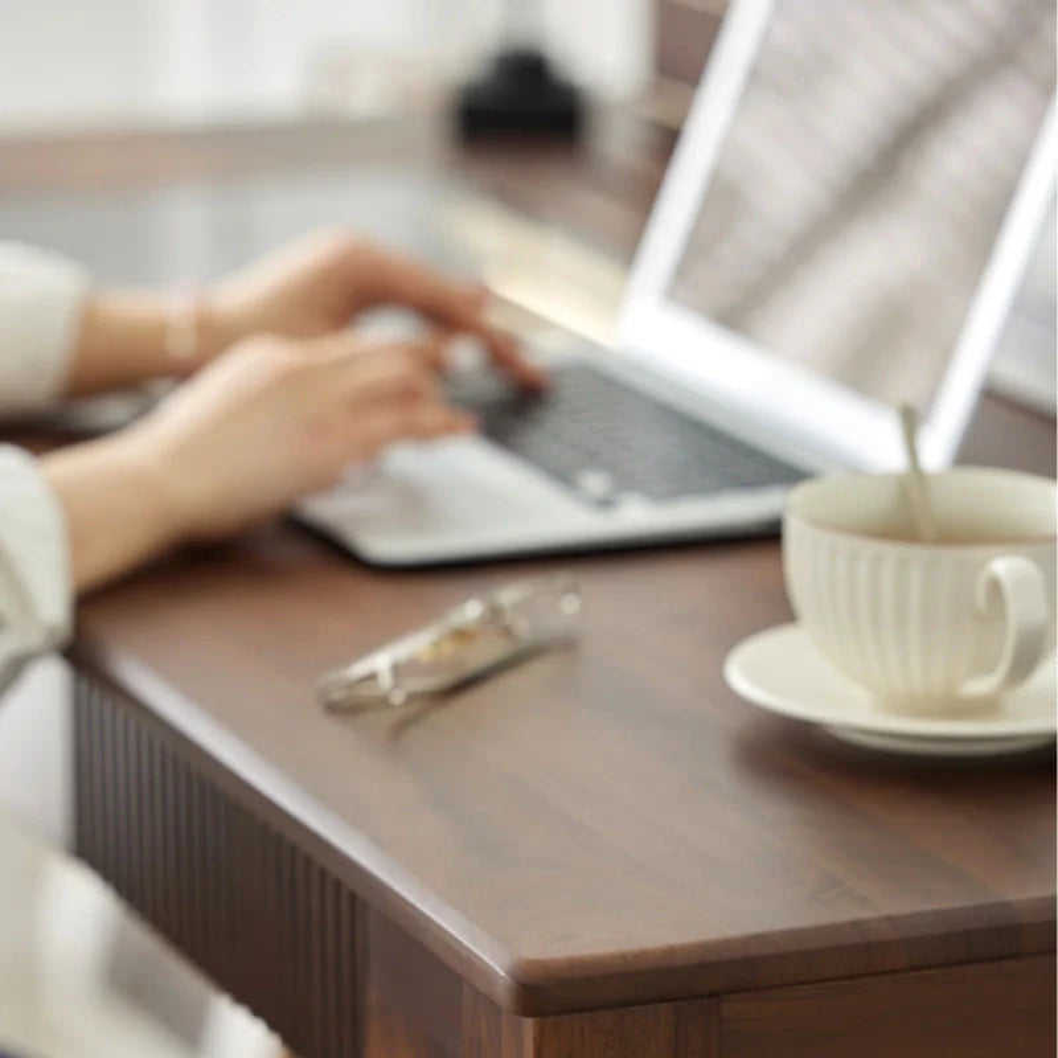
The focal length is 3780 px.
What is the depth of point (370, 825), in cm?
150.6
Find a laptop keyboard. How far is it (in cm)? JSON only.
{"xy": [616, 441], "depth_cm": 196.2}
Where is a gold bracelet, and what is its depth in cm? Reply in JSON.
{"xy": [184, 328], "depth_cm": 214.0}
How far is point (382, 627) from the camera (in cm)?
170.9
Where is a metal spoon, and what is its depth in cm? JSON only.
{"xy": [917, 478], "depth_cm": 158.9}
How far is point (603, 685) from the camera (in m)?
1.640
